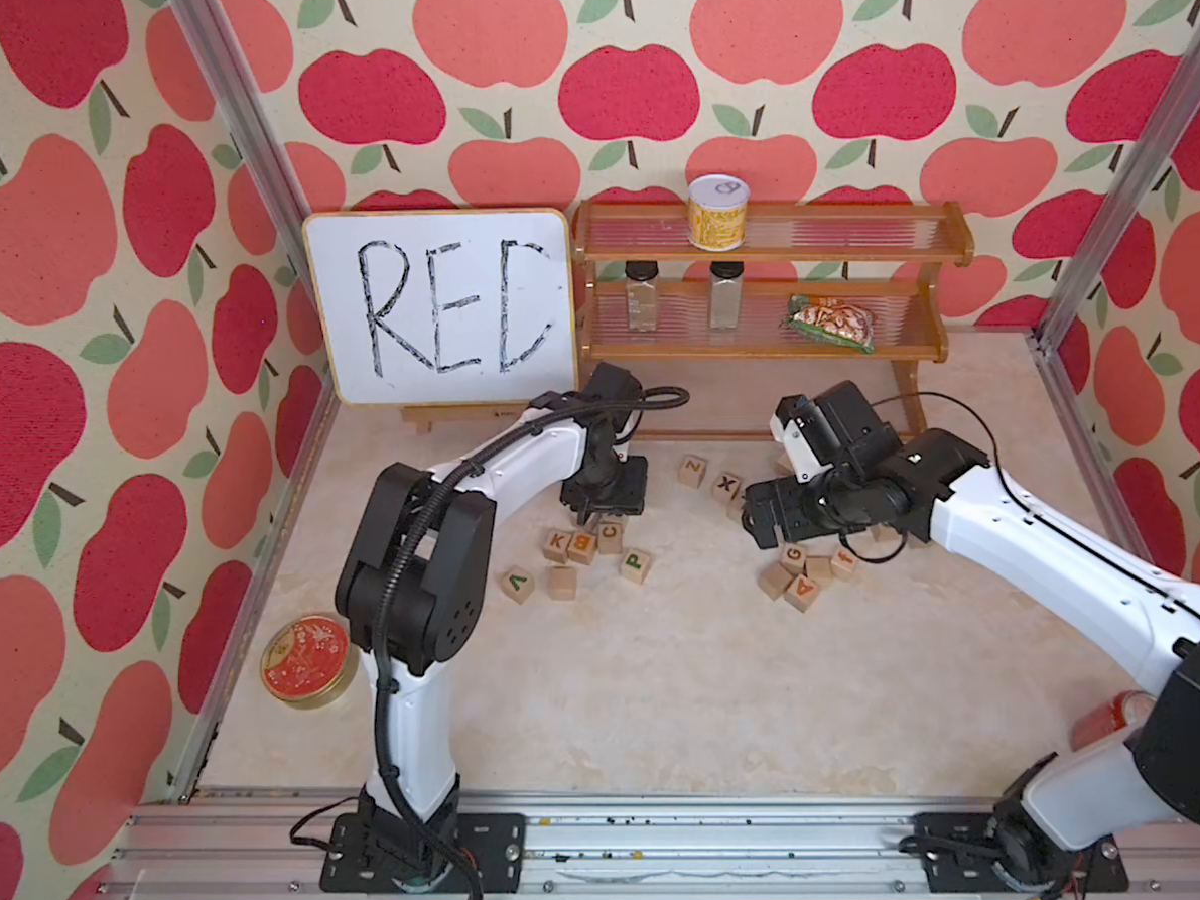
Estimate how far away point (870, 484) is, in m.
0.60
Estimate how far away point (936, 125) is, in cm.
100.7
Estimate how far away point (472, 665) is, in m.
0.88
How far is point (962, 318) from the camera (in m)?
1.24
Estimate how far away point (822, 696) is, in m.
0.86
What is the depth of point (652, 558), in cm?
95.7
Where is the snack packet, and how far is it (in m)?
(852, 323), 0.954 m
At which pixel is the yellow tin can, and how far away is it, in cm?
(718, 208), 87.7 cm
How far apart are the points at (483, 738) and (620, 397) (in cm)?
41.3
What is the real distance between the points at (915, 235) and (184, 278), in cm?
97.3
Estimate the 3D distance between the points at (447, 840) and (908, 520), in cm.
51.0
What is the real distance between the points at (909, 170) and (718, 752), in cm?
81.0
